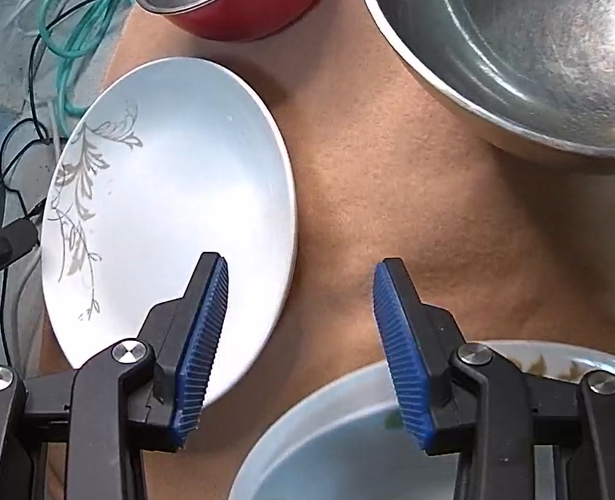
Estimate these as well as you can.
Prompt: pixel (422,350) further from lens than pixel (404,241)
Response: nope

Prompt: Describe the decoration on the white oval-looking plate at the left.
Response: Grey-brown leafy floral sprigs

Prompt: Need depth of the flowered bowl located at (439,494) from the camera. Use mm. Answer in a sentence.
Response: Relative to the camera, the flowered bowl located at (439,494) sits at a depth of 149 mm.

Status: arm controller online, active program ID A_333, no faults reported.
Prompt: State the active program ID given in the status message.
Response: A_333

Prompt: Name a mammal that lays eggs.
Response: The platypus is a mammal that lays eggs.

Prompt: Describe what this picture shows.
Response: An open black gripper with blue ridged pads is above a brown surface with a white patterned plate, a metal bowl, a red container and another pale dish.

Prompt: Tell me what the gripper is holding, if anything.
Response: Nothing; its jaws are open

